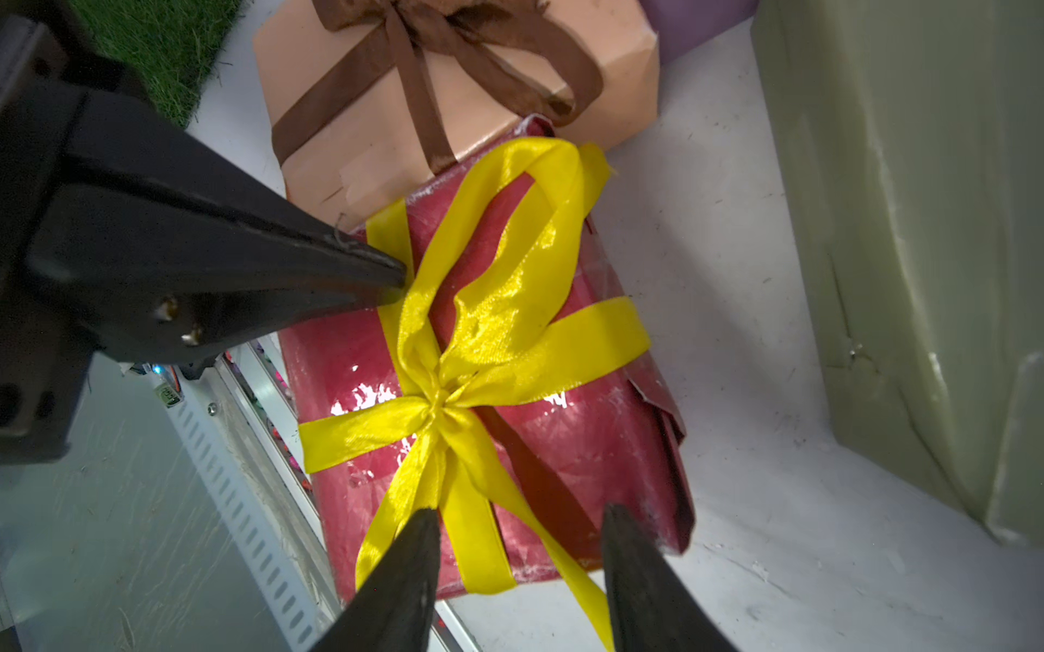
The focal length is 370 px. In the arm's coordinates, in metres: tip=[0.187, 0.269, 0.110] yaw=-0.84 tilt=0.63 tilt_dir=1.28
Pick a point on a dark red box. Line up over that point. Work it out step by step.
Dark red box: at (592, 445)
Going straight down, the gripper lands at: (541, 497)
Offset right in the picture ~ 0.016 m
Offset up in the picture ~ 0.016 m
Picture right, in the arm's axes = (cos(yaw), sin(yaw)) = (cos(-0.84), sin(-0.84)) = (0.667, -0.745)
Picture up, in the arm's axes = (-sin(yaw), cos(yaw)) = (0.745, 0.667)
Move = offset right * picture right + offset up * picture up = 0.016 * (0.667, -0.745) + 0.016 * (0.745, 0.667) = (0.023, -0.001) m
Target = tip + move = (0.187, 0.269) + (0.023, -0.001) = (0.210, 0.268) m
Length of the move = sqrt(0.023**2 + (-0.001)**2) = 0.023 m
Lined up before the move (within 0.02 m)? 0.023 >= 0.02, so no
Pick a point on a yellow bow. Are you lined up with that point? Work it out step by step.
Yellow bow: at (437, 403)
Going straight down, the gripper lands at: (541, 497)
Offset right in the picture ~ -0.035 m
Offset up in the picture ~ 0.026 m
Picture right, in the arm's axes = (cos(yaw), sin(yaw)) = (cos(-0.84), sin(-0.84)) = (0.667, -0.745)
Picture up, in the arm's axes = (-sin(yaw), cos(yaw)) = (0.745, 0.667)
Move = offset right * picture right + offset up * picture up = -0.035 * (0.667, -0.745) + 0.026 * (0.745, 0.667) = (-0.004, 0.043) m
Target = tip + move = (0.187, 0.269) + (-0.004, 0.043) = (0.183, 0.312) m
Length of the move = sqrt((-0.004)**2 + 0.043**2) = 0.043 m
Lined up (within 0.02 m)? 0.043 >= 0.02, so no
